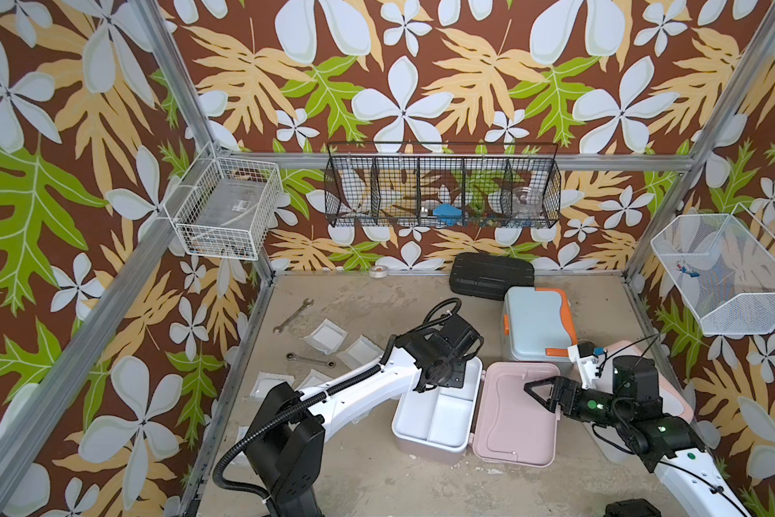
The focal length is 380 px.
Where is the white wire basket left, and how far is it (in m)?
(223, 213), 0.866 m
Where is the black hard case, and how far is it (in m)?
(490, 275), 1.121 m
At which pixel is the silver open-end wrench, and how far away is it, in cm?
(306, 302), 115.6 cm
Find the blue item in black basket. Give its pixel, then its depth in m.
(449, 215), 0.964 m
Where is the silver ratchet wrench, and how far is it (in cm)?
(291, 356), 103.1 cm
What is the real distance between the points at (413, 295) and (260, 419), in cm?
74.8
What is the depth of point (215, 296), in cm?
98.4
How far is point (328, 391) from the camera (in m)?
0.483
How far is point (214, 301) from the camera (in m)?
0.979
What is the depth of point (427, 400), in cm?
83.1
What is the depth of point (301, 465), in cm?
44.6
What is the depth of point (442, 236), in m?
1.161
